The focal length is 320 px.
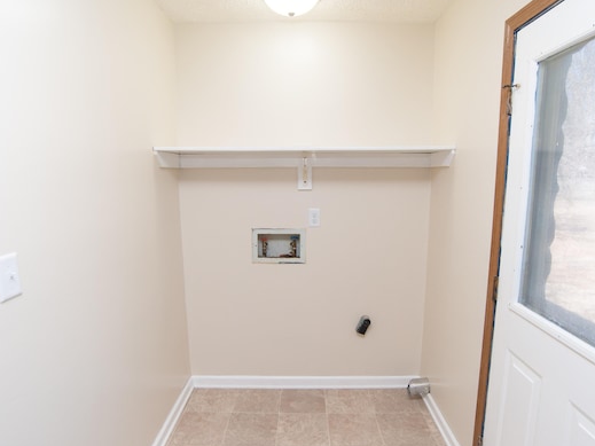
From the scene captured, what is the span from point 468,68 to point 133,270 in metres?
1.93

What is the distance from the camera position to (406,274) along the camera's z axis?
2209 millimetres

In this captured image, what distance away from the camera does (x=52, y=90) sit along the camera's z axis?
1.01 meters

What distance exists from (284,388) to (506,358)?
1.50 metres

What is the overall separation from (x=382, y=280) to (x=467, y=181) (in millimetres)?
888

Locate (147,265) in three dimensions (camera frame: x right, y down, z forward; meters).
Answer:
(-0.79, 0.22, 1.66)

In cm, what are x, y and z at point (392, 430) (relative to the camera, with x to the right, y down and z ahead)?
(57, 125, 191)

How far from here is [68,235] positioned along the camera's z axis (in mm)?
1075

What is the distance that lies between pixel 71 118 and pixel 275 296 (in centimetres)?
157

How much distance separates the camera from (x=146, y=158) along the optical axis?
1.67 metres

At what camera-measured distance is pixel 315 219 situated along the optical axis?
84.9 inches

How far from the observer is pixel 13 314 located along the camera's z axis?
0.86 meters

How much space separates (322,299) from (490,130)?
142 centimetres

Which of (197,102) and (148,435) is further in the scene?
(197,102)

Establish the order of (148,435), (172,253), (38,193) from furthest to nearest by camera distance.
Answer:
(172,253)
(148,435)
(38,193)

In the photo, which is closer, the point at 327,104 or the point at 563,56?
the point at 563,56

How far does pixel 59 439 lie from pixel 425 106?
95.9 inches

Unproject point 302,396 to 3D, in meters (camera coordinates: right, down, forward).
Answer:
(0.03, 1.21, 2.21)

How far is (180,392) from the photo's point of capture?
2.09 metres

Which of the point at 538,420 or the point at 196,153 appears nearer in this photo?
the point at 538,420

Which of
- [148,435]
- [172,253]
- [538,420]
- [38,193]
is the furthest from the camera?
[172,253]

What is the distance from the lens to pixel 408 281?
2217 mm

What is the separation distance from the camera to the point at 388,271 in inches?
86.9
